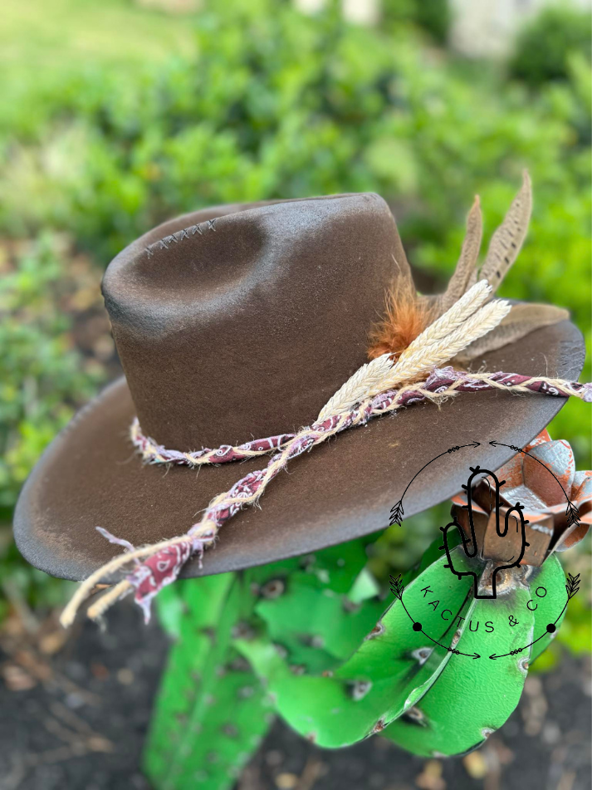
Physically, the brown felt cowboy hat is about 352 mm in length.
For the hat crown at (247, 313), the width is 153 mm.
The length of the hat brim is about 352 mm.
